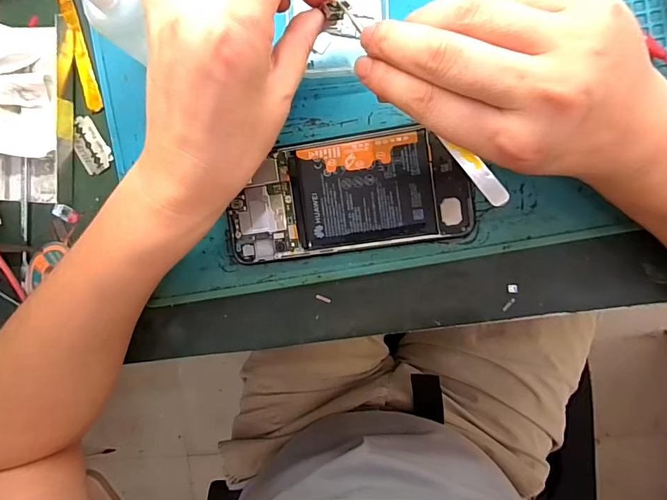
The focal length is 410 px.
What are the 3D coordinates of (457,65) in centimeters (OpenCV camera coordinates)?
(4.9, -7.5, 16.9)

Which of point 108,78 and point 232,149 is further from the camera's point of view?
point 108,78

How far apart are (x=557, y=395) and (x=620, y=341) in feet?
2.05

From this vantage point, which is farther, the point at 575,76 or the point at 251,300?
the point at 251,300

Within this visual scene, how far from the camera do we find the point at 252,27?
0.17 meters

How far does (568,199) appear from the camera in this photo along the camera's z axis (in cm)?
26.5

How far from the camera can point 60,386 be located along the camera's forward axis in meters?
0.23

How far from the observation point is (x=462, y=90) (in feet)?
0.57

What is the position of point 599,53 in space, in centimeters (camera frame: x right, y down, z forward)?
(10.1, -7.5, 16.4)

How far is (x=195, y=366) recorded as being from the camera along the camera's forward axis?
43.06 inches

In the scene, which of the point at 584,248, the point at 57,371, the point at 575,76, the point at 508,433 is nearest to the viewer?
the point at 575,76

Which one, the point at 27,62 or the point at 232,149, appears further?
the point at 27,62

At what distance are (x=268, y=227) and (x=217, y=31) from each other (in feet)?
0.43

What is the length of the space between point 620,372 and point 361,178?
3.432ft

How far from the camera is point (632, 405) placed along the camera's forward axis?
1.01 meters

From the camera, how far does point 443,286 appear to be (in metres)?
0.27

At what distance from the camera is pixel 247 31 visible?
166 millimetres

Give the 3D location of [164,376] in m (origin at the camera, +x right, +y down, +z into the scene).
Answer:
(-0.456, 0.342, 1.077)

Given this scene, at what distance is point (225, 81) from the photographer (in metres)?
0.17

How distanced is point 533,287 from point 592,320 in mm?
349

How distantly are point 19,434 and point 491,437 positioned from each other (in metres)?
0.46

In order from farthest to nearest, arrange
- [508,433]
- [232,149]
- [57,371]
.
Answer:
[508,433] > [57,371] > [232,149]

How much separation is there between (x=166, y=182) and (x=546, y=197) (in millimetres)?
225
